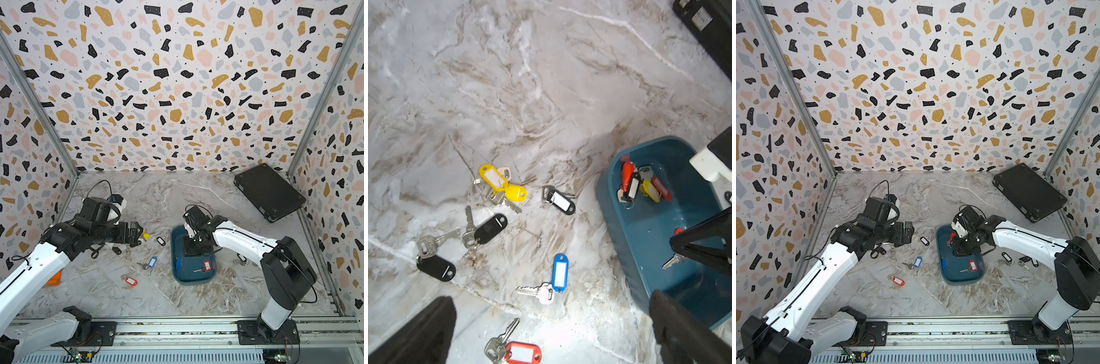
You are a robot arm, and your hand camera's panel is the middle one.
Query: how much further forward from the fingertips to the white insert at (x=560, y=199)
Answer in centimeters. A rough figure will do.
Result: 21 cm
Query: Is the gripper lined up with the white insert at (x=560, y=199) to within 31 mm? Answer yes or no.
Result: No
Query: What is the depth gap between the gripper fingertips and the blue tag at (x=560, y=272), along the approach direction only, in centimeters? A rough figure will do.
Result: 15 cm
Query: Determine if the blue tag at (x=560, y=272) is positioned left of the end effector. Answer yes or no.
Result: No
